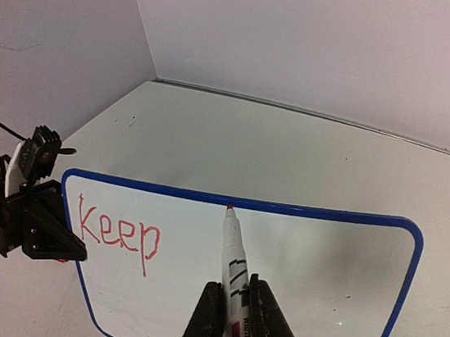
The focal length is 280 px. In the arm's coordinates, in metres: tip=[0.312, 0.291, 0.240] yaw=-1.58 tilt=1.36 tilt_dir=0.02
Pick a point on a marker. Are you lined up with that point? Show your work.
Marker: at (233, 249)
Where the gripper would land, going straight down: (241, 293)
Error right in the image ≈ -0.002 m
Error up in the image ≈ 0.018 m
Image right, in the arm's axes = (cos(yaw), sin(yaw)) = (cos(-1.58), sin(-1.58)) = (-0.009, -1.000)
Image up, in the arm's axes = (-sin(yaw), cos(yaw)) = (1.000, -0.009)
Move = error right × image right + error up × image up = -0.002 × (-0.009, -1.000) + 0.018 × (1.000, -0.009) = (0.018, 0.002) m
New position = tip + move = (0.312, 0.291) + (0.018, 0.002) = (0.330, 0.293) m
Distance to move = √(0.018² + 0.002²) = 0.018 m
Lined up (within 0.02 m)? 0.018 < 0.02, so yes
